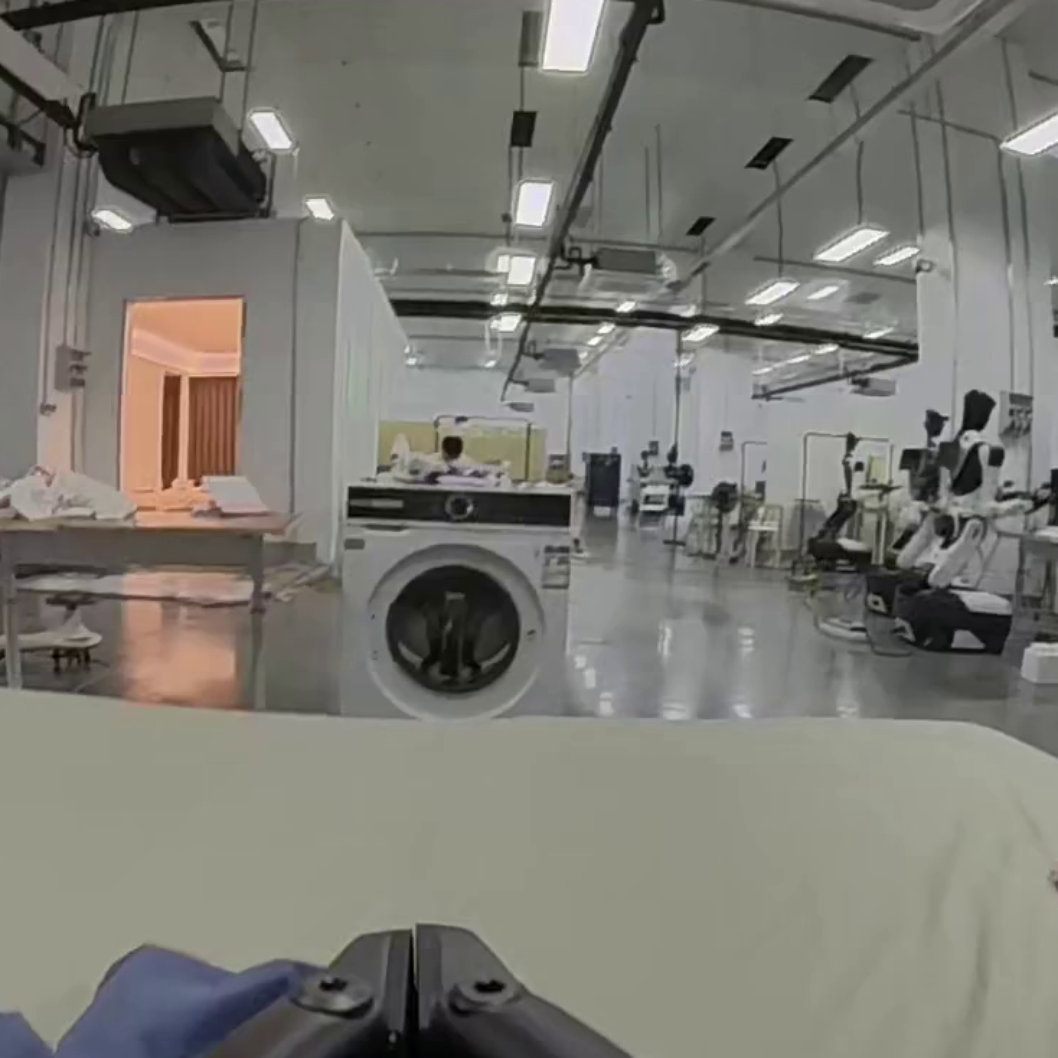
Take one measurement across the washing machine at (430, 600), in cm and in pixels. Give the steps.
True size ≈ 57.8 cm
Edges: (343, 598), (568, 604)
Size in the image = √((568 − 343)² + (604 − 598)²) = 225 px
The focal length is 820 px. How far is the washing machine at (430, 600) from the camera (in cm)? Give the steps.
Distance from the camera = focal length × true size / size in the image = 820 × 57.8 / 225 = 210.6 cm
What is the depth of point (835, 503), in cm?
755.6
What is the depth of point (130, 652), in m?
3.70
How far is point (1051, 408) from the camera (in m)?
5.70
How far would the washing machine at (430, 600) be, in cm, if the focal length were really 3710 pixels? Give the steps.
Distance from the camera = focal length × true size / size in the image = 3710 × 57.8 / 225 = 953.1 cm
